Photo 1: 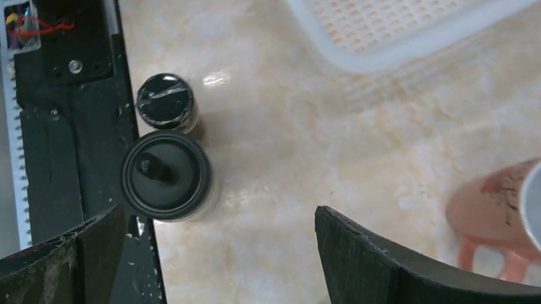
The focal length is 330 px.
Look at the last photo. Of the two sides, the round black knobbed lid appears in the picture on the left.
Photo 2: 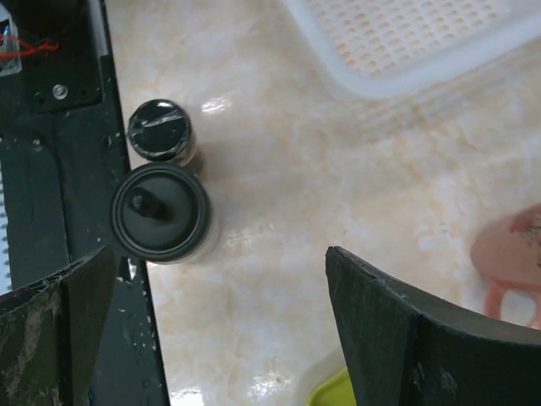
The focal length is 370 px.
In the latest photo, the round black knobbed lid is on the left.
